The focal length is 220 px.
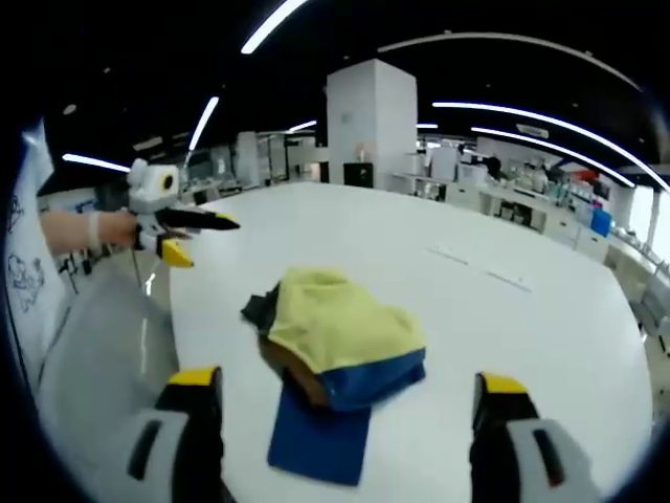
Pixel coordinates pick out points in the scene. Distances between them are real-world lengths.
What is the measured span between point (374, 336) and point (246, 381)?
16.2 centimetres

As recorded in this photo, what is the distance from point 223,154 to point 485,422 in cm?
597.0

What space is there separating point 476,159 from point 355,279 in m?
5.289

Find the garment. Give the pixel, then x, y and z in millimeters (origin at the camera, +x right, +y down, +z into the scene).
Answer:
(335,324), at (-10, 64, 243)

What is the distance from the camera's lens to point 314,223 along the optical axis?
27.69 inches

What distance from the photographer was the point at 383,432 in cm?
16.6

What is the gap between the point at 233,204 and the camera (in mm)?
1184

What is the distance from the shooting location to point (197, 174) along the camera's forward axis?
411.4 cm

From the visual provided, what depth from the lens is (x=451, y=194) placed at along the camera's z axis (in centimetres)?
206.1

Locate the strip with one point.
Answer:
[476, 267]

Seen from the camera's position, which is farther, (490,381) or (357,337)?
(357,337)

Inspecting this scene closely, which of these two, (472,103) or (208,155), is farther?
(208,155)

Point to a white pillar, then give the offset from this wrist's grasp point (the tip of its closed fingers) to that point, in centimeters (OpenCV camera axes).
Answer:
(372, 126), offset (33.4, -181.5, 218.9)

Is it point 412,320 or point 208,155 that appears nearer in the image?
point 412,320

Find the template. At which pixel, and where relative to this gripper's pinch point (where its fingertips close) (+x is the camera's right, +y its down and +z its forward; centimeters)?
[314,440], offset (-3.9, 10.8, 3.2)

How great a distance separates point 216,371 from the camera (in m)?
0.084

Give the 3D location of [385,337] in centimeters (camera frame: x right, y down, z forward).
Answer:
(4.4, 7.4, 22.2)

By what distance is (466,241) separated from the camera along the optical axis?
0.572 meters

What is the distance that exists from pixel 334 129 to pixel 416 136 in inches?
47.06

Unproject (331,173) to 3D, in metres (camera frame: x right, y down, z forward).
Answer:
(-0.194, -1.406, 3.068)

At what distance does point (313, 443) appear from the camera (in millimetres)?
157
